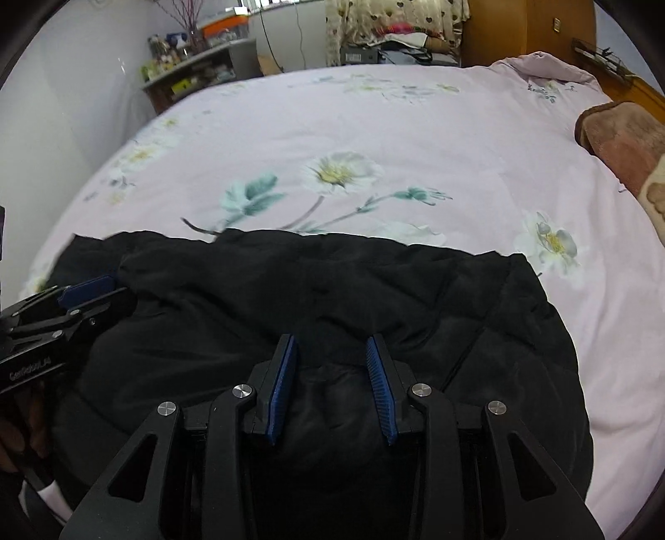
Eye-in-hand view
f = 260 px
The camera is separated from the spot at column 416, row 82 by 0.537 m.
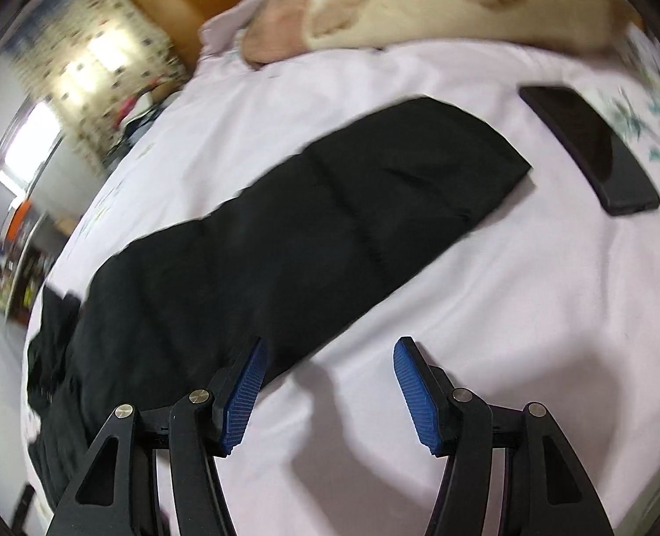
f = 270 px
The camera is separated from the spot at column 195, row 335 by 0.134 m.
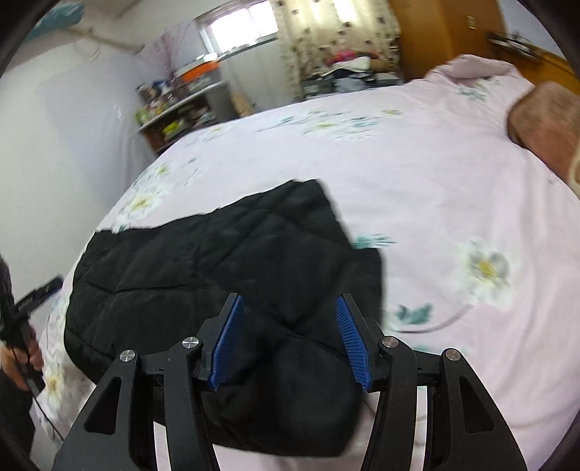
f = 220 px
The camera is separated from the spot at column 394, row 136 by 0.441 m.
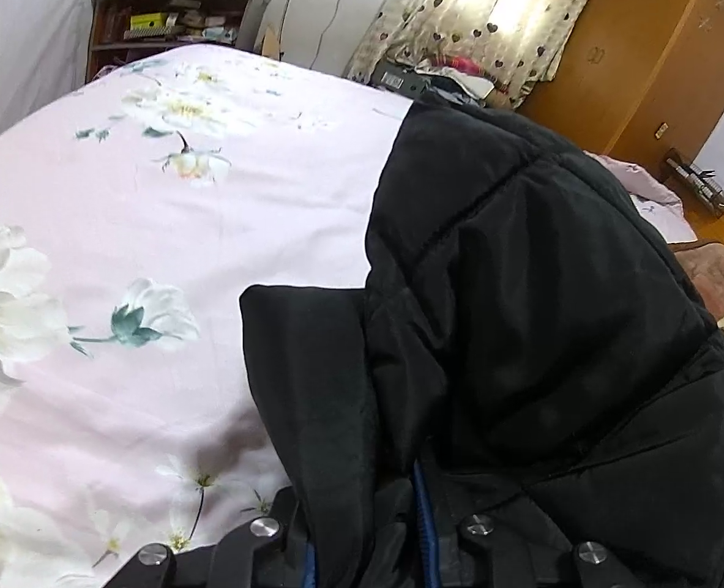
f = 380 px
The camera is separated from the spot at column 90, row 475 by 0.136 m.
